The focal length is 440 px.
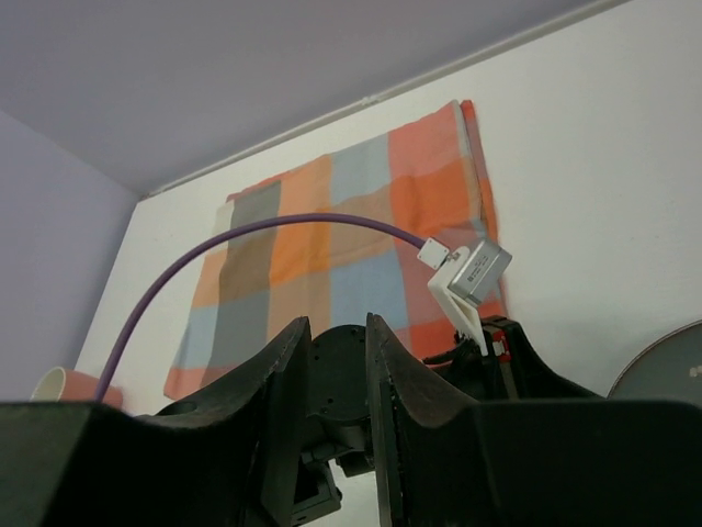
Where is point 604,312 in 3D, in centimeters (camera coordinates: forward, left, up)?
(37.9, -22.2, -4.0)

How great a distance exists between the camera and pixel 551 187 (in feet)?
1.508

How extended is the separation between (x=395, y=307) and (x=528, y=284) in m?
0.145

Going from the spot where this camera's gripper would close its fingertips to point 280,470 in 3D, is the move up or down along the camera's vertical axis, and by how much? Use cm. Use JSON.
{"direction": "down", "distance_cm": 2.4}

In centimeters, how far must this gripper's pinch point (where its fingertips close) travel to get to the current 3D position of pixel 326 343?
10.2

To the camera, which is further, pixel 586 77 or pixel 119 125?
pixel 119 125

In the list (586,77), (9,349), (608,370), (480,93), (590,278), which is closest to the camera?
(608,370)

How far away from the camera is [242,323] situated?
615 millimetres

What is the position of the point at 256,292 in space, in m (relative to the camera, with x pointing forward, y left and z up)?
(0.627, 0.140, -0.037)

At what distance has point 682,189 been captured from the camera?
15.36 inches

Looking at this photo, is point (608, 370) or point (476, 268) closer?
point (476, 268)

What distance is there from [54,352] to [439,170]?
0.774m

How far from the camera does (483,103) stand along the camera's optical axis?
0.565 m

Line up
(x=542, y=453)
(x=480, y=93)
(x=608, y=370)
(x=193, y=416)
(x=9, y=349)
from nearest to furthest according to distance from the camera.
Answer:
1. (x=542, y=453)
2. (x=193, y=416)
3. (x=608, y=370)
4. (x=480, y=93)
5. (x=9, y=349)

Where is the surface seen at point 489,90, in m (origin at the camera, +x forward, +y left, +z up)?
(0.571, -0.181, 0.233)

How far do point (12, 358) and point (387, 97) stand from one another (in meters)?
0.784

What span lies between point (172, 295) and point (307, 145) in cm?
34.6

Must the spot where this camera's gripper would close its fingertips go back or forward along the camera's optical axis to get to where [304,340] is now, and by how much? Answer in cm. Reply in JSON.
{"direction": "back", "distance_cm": 1.9}

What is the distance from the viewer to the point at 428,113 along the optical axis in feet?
2.012

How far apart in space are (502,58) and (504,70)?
2.5 cm

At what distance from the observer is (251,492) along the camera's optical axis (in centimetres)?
6.8

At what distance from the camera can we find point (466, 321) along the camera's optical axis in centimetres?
27.9

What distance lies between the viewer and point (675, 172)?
0.400 meters

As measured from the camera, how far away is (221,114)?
786mm

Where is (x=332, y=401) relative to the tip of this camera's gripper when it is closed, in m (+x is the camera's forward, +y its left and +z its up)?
(0.079, 0.005, -0.051)

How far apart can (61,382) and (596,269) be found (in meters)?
0.731

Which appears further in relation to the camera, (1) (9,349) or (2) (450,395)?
(1) (9,349)
